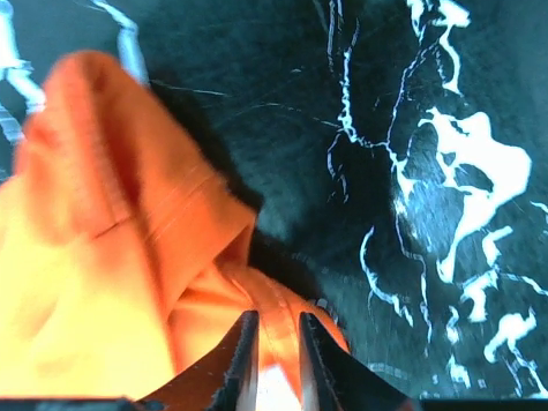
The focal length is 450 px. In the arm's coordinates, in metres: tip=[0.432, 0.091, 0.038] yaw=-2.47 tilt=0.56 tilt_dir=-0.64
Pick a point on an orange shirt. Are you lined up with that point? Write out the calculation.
Orange shirt: pixel (97, 274)
Where the gripper would land: (283, 306)
Error right in the image ≈ -0.062 m
Error up in the image ≈ 0.014 m
Image right, in the arm's axes = (cos(yaw), sin(yaw)) = (cos(-2.47), sin(-2.47)) = (-0.783, -0.622)
Image up, in the arm's axes = (-sin(yaw), cos(yaw)) = (0.622, -0.783)
Move = error right · image right + error up · image up = -0.062 · (-0.783, -0.622) + 0.014 · (0.622, -0.783) = (0.057, 0.028) m
Target = tip + move = (0.432, 0.091) + (0.057, 0.028) = (0.489, 0.119) m
Distance to move = √(0.057² + 0.028²) = 0.064 m
Lined up (within 0.02 m)? 0.064 ≥ 0.02, so no
